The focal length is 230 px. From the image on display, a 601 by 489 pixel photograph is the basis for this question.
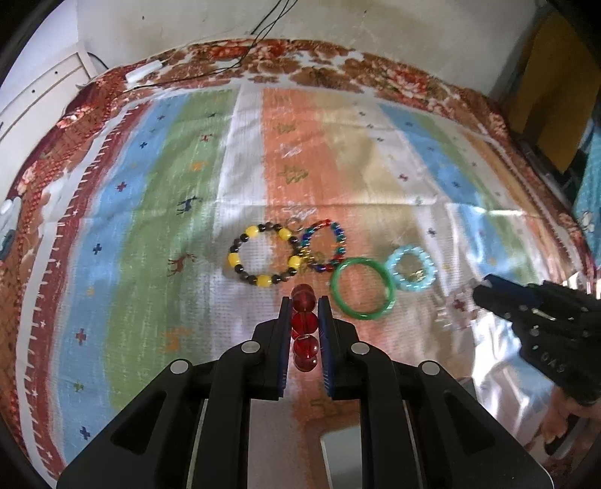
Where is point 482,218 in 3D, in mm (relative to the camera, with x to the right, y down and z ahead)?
(350, -59, 354)

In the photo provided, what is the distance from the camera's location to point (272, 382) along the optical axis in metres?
0.061

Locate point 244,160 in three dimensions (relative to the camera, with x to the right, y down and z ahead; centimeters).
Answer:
(-9.1, -13.4, 32.6)

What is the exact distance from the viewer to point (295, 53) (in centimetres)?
61.6

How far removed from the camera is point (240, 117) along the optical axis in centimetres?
39.0

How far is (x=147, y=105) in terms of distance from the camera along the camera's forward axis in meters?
0.403

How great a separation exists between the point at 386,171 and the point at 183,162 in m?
0.332

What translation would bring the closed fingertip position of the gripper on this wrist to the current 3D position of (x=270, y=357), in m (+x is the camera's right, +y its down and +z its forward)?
(-0.011, 0.002, -0.059)

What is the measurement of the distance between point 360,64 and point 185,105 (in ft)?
2.112

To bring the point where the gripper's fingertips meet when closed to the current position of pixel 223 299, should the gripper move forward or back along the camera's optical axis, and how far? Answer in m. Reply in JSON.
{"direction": "forward", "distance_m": 0.083}

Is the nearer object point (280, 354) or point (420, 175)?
point (280, 354)

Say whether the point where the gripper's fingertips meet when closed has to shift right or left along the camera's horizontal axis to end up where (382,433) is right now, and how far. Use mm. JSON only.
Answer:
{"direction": "right", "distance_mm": 18}

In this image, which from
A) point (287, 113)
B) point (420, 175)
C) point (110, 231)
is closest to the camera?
point (110, 231)

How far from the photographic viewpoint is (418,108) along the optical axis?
0.610 meters

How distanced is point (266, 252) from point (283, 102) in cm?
38.4

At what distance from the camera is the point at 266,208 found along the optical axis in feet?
0.931

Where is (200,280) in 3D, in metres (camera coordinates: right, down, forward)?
(-0.107, 0.032, 0.219)

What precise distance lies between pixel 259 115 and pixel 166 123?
0.197 metres

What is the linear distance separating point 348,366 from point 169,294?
20.4cm

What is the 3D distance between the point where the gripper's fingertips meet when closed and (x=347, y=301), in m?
0.117

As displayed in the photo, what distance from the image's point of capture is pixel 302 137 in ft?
1.241

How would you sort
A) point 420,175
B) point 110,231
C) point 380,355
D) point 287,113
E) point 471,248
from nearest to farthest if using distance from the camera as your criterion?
1. point 380,355
2. point 110,231
3. point 471,248
4. point 420,175
5. point 287,113

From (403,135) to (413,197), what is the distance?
0.221 m

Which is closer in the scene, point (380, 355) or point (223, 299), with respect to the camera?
point (380, 355)

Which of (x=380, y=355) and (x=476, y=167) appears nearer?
(x=380, y=355)

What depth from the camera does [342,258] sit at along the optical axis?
26.0 cm

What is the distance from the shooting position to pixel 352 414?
0.174m
